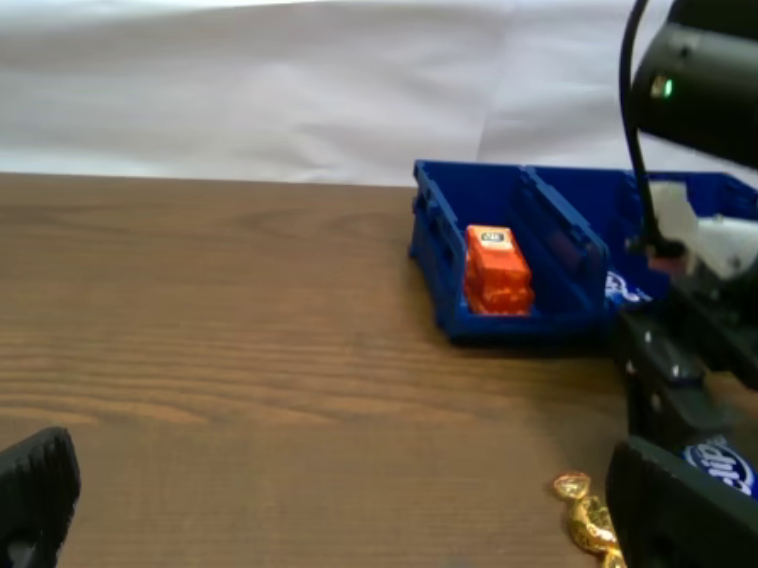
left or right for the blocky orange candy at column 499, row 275 right
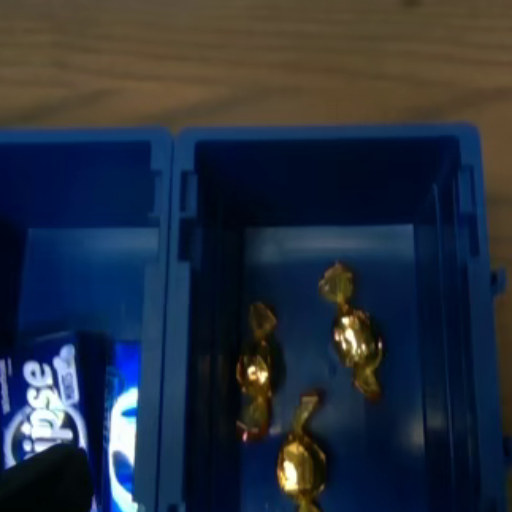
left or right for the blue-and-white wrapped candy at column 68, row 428 left
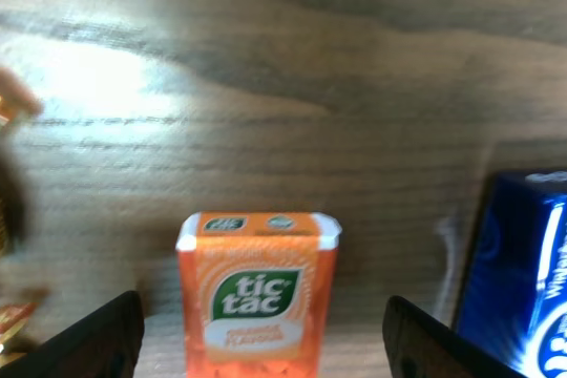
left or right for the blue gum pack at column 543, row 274 right
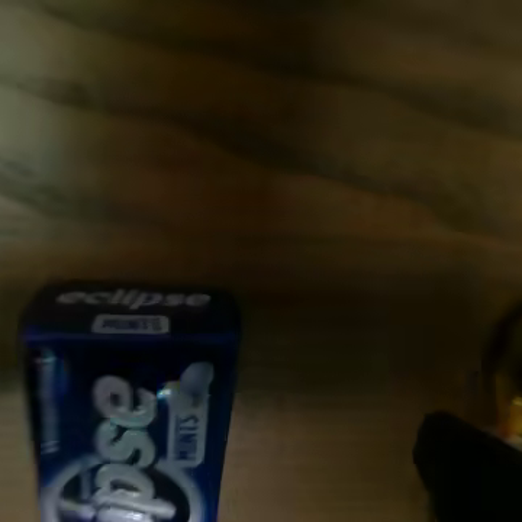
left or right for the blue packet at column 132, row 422 left
